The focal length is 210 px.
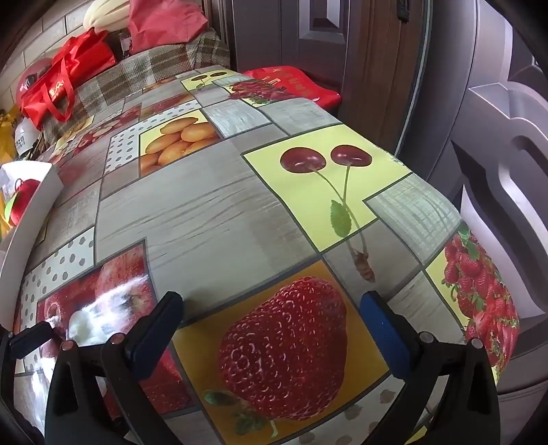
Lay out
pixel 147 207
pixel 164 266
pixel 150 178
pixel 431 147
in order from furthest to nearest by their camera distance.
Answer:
pixel 431 147
pixel 150 178
pixel 147 207
pixel 164 266

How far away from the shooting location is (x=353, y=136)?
0.199 metres

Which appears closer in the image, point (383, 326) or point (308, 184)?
point (383, 326)

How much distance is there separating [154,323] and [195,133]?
8.59 inches

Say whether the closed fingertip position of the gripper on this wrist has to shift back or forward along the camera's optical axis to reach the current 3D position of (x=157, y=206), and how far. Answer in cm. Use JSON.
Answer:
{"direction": "forward", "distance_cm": 2.8}

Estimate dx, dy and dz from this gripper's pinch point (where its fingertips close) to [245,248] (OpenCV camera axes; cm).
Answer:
(-1.7, -2.6, 0.1)

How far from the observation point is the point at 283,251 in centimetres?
12.8

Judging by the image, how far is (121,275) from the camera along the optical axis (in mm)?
121

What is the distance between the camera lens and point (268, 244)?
0.131 meters

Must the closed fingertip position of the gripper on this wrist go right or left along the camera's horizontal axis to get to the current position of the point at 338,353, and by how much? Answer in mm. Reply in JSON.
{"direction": "right", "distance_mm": 33}

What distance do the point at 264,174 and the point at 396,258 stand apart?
0.119m

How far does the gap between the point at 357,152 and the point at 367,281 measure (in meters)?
0.128

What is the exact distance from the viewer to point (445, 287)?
0.103m

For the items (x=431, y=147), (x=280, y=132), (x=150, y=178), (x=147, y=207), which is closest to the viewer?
(x=147, y=207)

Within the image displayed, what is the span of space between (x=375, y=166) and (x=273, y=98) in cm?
18.0

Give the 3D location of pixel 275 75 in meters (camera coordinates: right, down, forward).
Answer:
(0.013, -0.515, 0.556)

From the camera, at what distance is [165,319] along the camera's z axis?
0.277 ft

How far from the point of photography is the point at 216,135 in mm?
212

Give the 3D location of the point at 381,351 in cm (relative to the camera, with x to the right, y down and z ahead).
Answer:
(4.8, 5.3, 7.4)

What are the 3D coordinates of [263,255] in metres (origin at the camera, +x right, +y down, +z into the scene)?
(-0.005, 0.014, 0.127)

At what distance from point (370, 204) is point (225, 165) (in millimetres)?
127

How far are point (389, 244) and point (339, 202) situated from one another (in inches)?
1.83

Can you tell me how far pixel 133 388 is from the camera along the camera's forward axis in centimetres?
3.9

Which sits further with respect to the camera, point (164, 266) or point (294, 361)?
point (164, 266)

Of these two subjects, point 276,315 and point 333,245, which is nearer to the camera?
point 276,315

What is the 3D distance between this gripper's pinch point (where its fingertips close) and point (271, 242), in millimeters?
30

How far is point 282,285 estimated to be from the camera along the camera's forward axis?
0.381 feet
